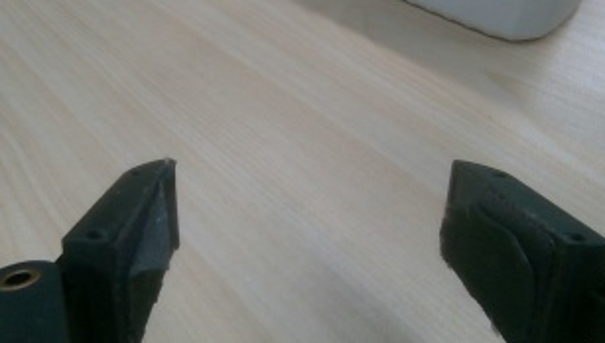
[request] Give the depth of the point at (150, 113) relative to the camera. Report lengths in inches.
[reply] 8.0 in, roughly.
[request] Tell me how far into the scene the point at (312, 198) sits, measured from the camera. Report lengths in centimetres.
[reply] About 17.1 cm from the camera.
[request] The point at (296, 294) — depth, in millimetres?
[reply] Close to 150 mm.
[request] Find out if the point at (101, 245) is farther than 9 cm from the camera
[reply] No.
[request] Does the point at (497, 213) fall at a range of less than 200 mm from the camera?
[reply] Yes.
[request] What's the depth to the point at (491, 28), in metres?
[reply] I'd say 0.208 m.
